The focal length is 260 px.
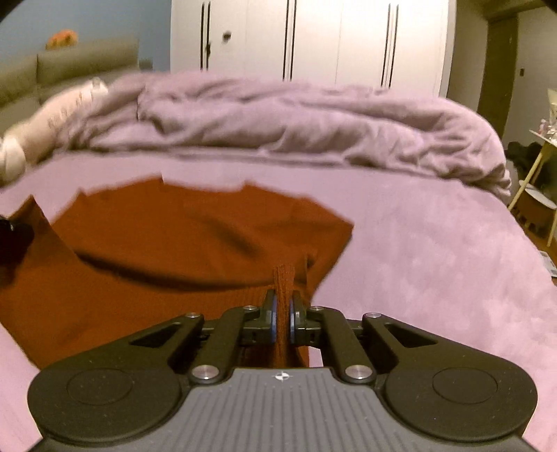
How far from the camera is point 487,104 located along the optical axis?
219.0cm

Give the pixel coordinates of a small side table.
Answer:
[547, 144]

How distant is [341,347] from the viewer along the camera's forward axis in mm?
68

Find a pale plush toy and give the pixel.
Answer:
[45, 118]

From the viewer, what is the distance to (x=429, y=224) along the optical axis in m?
0.35

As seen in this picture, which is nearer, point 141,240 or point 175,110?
point 141,240

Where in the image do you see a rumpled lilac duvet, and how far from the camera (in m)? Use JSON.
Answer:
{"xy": [296, 118], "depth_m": 0.531}

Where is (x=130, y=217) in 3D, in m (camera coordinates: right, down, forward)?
(-0.228, -0.025, 0.340)

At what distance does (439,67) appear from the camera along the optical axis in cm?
141.1

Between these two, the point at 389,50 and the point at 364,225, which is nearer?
the point at 364,225

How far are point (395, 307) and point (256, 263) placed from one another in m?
0.15

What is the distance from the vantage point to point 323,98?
2.092 ft

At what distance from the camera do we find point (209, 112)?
0.57 m

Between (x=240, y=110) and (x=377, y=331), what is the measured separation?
595mm

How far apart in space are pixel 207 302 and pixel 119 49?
198.7cm

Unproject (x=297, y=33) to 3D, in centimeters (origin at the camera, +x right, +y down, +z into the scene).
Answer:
(12.2, -161.4, 162.2)

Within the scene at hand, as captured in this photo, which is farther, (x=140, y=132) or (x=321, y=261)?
(x=140, y=132)

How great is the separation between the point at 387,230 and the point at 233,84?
0.80 m

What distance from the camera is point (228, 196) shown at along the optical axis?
15.39 inches

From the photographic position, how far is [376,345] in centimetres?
7.3
